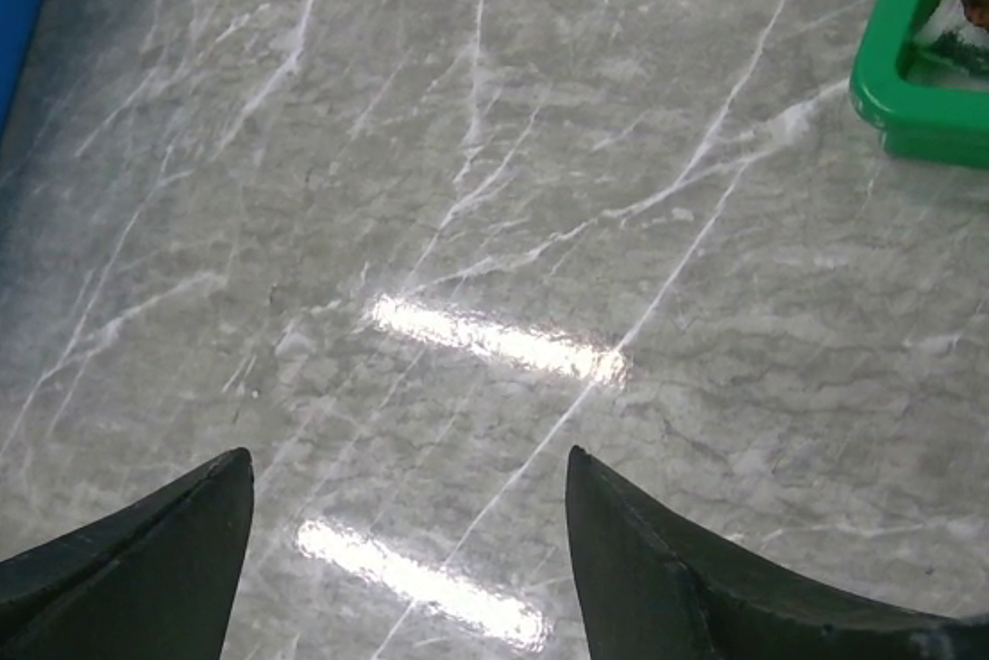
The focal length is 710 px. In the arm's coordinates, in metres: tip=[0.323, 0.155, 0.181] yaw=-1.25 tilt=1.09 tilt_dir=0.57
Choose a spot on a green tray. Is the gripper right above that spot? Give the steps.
Green tray: pixel (927, 120)
Where the gripper would land: (593, 483)
Error right in the image ≈ 0.120 m
Error up in the image ≈ 0.108 m
Image right, in the arm's axes = (cos(yaw), sin(yaw)) = (cos(-1.25), sin(-1.25)) = (0.315, -0.949)
Image up, in the arm's axes = (-sin(yaw), cos(yaw)) = (0.949, 0.315)
Move = error right × image right + error up × image up = 0.120 × (0.315, -0.949) + 0.108 × (0.949, 0.315) = (0.140, -0.080) m
New position = tip + move = (0.323, 0.155) + (0.140, -0.080) = (0.463, 0.075) m
Distance to move = √(0.140² + (-0.080)²) = 0.161 m
Lined up (within 0.02 m)? 0.161 ≥ 0.02, so no
